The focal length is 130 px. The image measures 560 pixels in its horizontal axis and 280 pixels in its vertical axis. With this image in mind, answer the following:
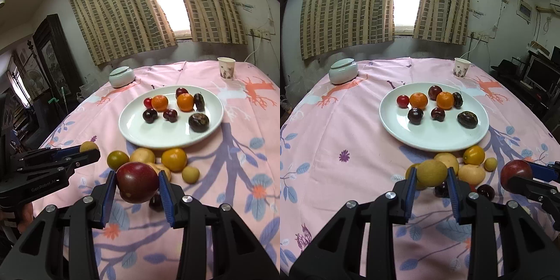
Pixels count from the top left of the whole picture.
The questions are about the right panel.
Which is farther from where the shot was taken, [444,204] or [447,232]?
[444,204]

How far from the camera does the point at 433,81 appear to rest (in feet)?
1.54

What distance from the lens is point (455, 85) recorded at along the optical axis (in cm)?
46.0

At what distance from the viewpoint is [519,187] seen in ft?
0.31

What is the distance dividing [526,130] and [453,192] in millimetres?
366

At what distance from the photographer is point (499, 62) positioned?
111.2 centimetres

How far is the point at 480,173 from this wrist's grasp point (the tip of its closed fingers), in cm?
9.7

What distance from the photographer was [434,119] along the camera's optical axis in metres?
0.30

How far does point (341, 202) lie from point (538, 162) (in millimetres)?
418

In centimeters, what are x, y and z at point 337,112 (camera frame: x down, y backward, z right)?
(-7.6, -31.5, -23.4)

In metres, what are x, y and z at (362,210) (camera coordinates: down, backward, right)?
(0.047, -0.074, -0.040)

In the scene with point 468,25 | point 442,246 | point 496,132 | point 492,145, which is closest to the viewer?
point 442,246

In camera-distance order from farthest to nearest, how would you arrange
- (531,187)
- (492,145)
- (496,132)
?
1. (496,132)
2. (492,145)
3. (531,187)

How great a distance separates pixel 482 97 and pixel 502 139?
0.634ft

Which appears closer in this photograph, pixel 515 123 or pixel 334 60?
pixel 515 123

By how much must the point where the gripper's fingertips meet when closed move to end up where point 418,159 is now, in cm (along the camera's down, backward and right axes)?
(0.3, -10.5, -1.4)

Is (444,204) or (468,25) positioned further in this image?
(468,25)

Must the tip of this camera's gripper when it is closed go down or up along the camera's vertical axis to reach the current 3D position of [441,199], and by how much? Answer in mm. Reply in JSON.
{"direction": "down", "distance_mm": 59}

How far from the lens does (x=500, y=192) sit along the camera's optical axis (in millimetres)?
191

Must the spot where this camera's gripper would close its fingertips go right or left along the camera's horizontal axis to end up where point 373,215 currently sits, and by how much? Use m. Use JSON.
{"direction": "left", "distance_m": 0.038}

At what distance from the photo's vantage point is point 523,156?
242mm

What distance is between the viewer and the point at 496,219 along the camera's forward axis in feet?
0.20

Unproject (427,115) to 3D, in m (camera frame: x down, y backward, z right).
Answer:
(-0.060, -0.314, 0.017)

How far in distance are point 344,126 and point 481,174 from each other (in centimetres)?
30.4

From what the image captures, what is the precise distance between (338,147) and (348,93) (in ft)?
0.78

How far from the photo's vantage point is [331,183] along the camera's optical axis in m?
0.19

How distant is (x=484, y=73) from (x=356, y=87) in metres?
0.61
